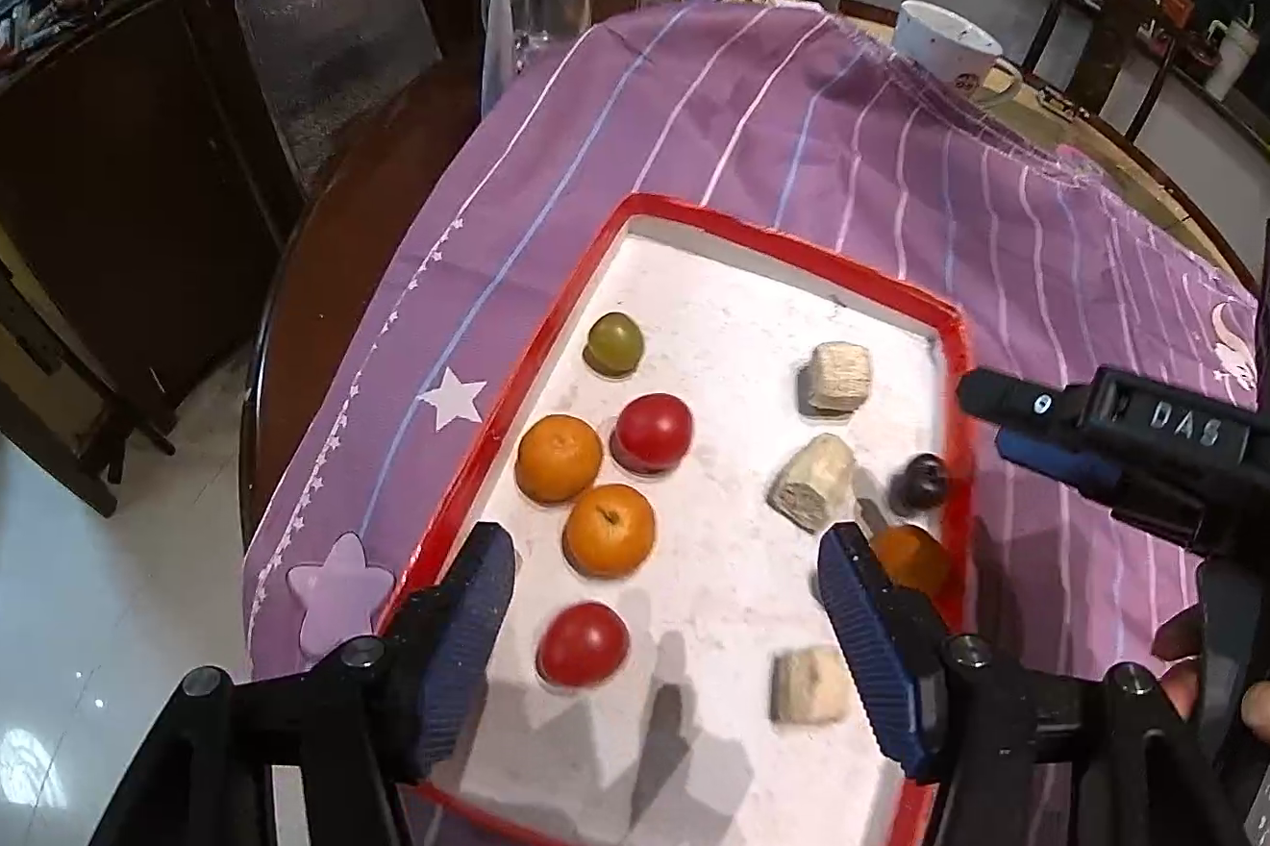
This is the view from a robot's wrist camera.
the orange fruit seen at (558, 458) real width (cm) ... 3.3
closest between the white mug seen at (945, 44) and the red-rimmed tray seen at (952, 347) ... red-rimmed tray
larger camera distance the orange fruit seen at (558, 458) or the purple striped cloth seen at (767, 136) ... purple striped cloth
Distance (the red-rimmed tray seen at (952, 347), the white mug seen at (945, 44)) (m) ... 0.297
